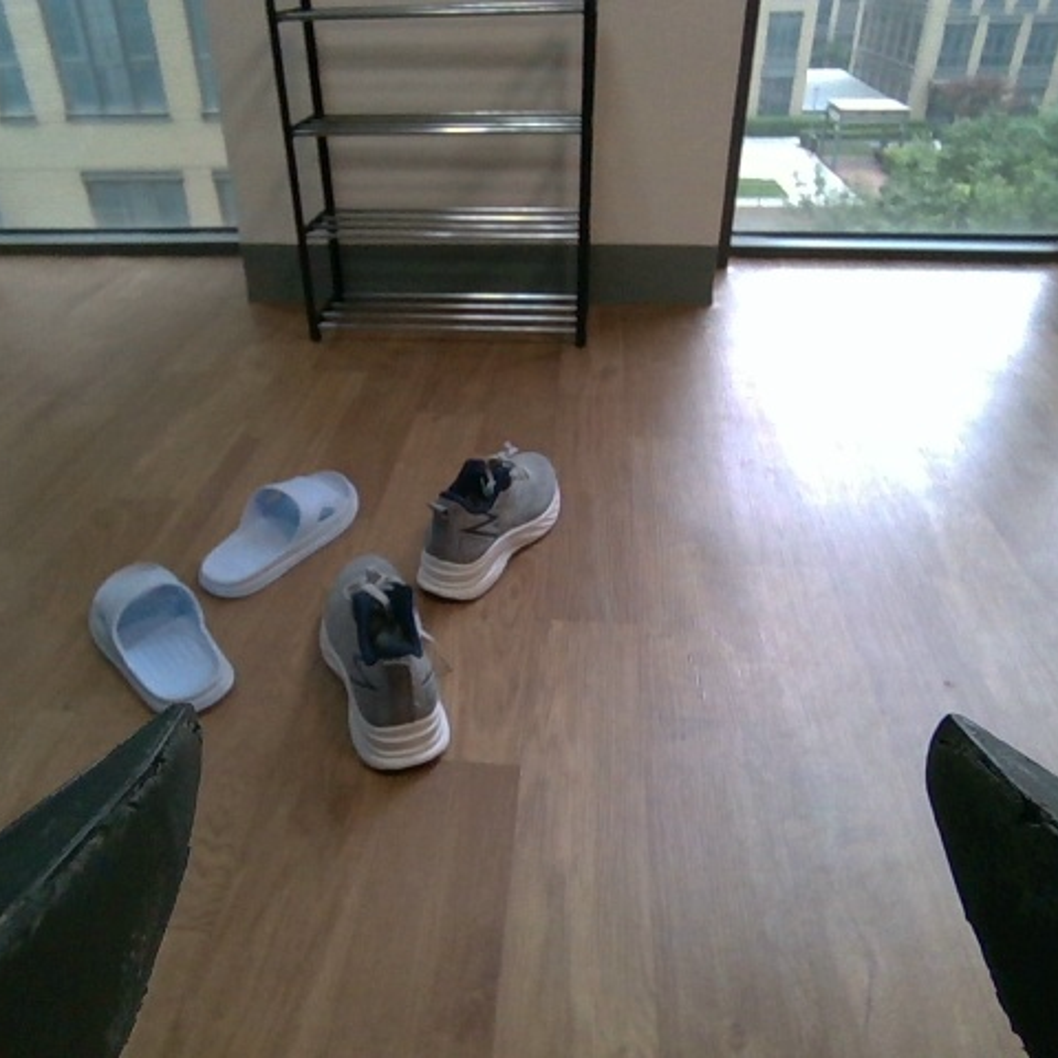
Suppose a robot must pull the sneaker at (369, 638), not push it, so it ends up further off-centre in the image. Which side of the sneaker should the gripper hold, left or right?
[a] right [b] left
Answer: b
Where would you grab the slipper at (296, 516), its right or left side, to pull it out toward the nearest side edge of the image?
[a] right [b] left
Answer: b
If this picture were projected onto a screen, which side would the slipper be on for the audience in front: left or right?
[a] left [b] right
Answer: a
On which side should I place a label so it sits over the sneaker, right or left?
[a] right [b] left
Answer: b
